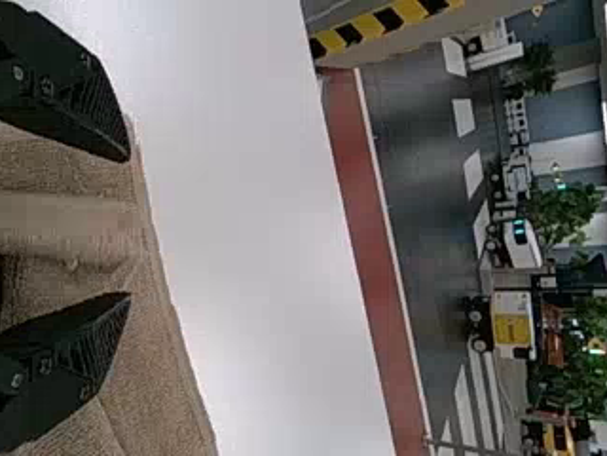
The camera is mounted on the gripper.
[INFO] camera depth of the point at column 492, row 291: 6.25 metres.
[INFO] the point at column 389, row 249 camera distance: 3.10 metres.
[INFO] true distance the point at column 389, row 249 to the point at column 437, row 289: 1.33 metres.
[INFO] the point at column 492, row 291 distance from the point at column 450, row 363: 2.41 metres.
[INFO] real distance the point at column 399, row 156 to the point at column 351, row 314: 3.29 metres.
